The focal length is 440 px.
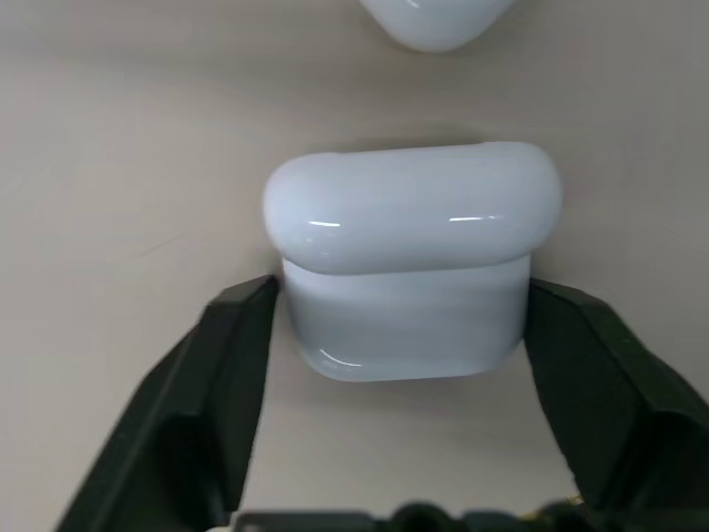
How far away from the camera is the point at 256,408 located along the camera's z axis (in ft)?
0.27

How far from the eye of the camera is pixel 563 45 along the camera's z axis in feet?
0.26

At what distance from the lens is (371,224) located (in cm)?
7.6

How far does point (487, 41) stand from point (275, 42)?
4.0 cm

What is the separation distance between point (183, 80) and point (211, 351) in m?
0.05

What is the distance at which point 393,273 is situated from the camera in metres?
0.09

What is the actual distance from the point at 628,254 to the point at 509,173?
0.04 meters

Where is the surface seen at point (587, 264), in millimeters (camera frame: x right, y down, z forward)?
(48, -1, 90)

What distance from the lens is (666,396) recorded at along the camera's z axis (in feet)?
0.20

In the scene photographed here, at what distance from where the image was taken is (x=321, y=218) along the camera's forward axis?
0.07 metres

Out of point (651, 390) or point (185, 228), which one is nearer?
point (651, 390)

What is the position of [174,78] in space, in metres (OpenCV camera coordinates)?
(-0.035, -0.037, 0.083)

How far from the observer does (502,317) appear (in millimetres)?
87

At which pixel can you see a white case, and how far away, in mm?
(410, 255), 79 mm

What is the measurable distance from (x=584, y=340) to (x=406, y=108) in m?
0.05

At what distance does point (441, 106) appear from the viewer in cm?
8.4
